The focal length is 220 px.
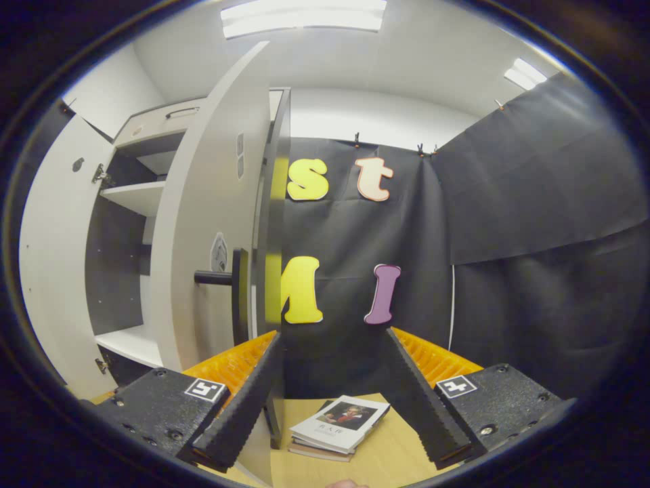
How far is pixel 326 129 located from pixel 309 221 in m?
0.631

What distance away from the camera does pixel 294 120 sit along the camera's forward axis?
40.32 inches

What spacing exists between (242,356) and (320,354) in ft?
2.618

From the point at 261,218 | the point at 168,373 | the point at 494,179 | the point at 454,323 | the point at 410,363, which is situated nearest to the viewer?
the point at 168,373

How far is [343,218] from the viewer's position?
888 mm

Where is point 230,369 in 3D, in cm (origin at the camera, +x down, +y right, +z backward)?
(7.6, -5.1, -9.1)

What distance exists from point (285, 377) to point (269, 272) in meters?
0.661

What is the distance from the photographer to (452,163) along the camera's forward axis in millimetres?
850

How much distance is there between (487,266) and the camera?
675 mm

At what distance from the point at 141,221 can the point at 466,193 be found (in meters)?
1.268

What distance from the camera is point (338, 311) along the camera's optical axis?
815 millimetres

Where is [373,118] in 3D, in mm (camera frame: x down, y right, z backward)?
(-859, 290, -1088)

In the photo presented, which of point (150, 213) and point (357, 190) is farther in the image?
point (357, 190)

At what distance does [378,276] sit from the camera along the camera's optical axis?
85.9cm

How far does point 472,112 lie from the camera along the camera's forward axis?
120.5cm

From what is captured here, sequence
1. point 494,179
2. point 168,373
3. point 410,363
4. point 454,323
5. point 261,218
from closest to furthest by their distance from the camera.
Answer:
point 168,373 < point 410,363 < point 261,218 < point 494,179 < point 454,323

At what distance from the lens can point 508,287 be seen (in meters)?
0.571

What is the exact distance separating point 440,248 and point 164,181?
3.364ft

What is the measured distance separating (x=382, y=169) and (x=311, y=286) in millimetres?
700

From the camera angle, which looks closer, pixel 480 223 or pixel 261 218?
pixel 261 218

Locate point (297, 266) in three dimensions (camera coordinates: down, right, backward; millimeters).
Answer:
(96, -105, -825)

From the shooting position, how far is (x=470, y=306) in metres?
0.732

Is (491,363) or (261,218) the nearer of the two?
(261,218)
